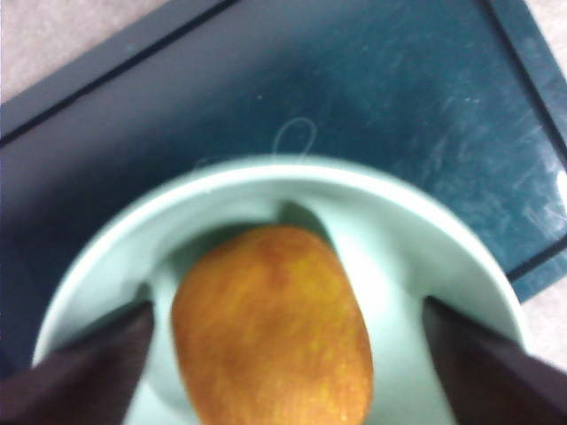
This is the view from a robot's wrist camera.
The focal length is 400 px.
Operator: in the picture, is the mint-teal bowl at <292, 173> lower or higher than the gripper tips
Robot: higher
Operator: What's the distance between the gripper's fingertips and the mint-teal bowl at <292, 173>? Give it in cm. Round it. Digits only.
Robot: 4
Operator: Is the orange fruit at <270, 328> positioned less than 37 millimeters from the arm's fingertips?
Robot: yep
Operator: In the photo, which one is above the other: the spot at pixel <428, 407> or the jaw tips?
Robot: the jaw tips
